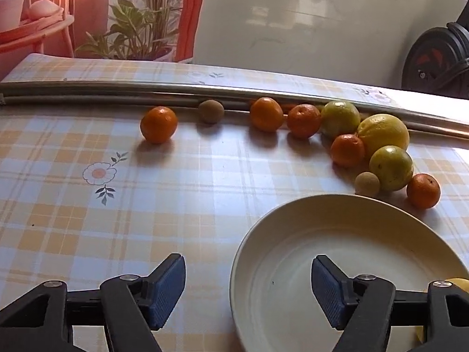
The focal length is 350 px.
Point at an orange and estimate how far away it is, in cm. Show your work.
Location: (159, 124)
Edges: (145, 138), (173, 111)
Apparent span = √((173 − 145)² + (138 − 111)²) = 39 px
Real span ≈ 3.8 cm
Distance from the camera = focal length × real span / apparent span = 350 × 3.8 / 39 = 34.1 cm
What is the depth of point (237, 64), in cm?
149.7
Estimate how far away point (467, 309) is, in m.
0.076
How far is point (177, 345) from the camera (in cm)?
19.6
